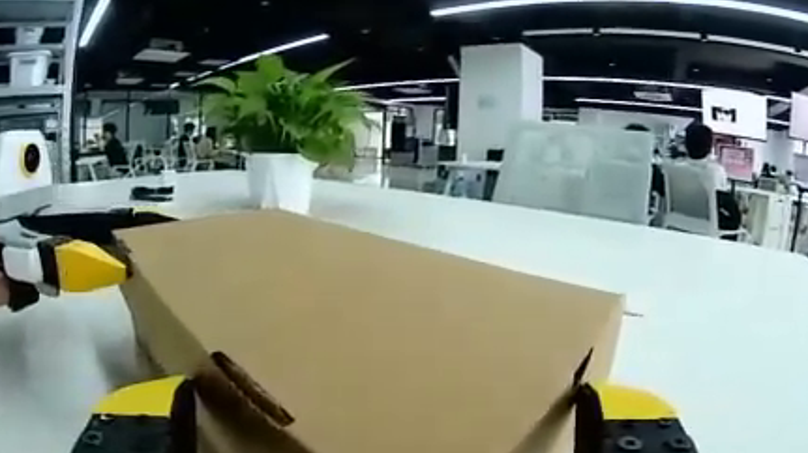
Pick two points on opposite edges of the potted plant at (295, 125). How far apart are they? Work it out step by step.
True size ≈ 26.4 cm
Opposite edges: (245, 151), (359, 94)
Size in pixels = √((359 − 245)² + (151 − 94)²) = 127 px
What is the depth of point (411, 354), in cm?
10.8
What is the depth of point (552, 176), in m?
1.019
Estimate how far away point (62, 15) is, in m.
1.637
